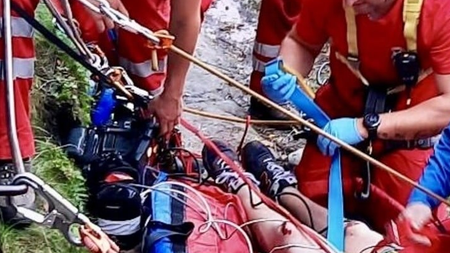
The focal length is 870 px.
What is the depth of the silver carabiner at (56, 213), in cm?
186.4
